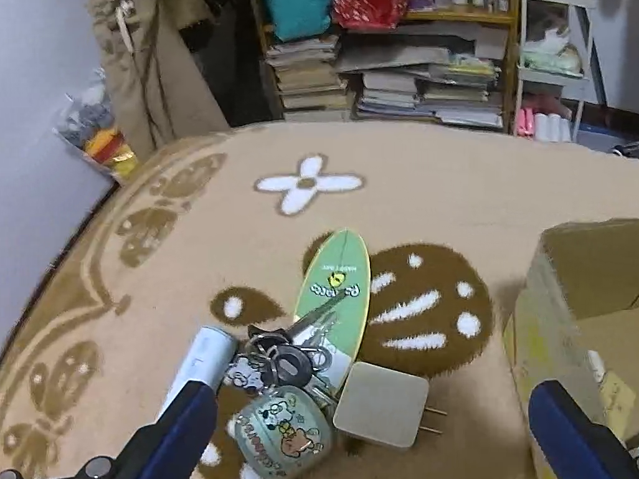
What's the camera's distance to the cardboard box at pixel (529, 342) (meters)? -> 0.209 m
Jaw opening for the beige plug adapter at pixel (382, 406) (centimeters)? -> 5.0 cm
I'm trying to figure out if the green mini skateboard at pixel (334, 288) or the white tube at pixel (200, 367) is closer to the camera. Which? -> The white tube
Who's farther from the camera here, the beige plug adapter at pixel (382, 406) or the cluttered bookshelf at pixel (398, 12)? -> The cluttered bookshelf
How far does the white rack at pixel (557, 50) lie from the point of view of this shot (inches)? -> 31.9 in
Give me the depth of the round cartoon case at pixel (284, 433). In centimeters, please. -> 21.3 cm
